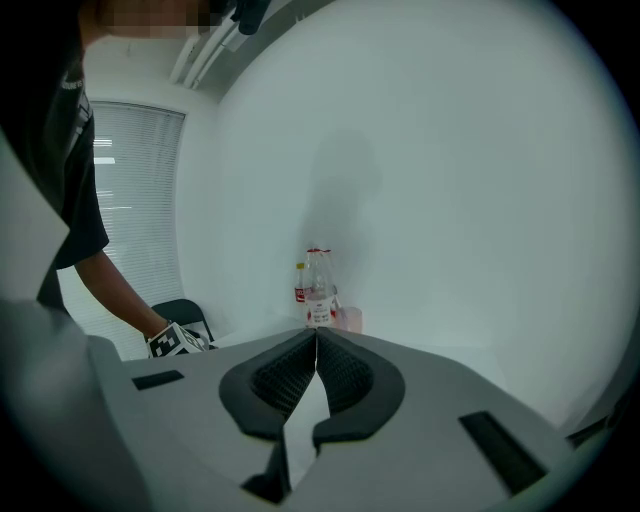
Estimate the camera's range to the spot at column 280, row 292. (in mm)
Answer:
Approx. 603 mm
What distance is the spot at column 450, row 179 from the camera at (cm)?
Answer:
Approx. 25.8 cm
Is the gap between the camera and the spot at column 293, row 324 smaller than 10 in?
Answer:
No
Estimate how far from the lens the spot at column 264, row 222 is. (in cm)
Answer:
Approx. 59.7 cm
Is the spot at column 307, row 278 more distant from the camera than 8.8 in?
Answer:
Yes
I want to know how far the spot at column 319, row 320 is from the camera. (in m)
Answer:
Approx. 0.412 m
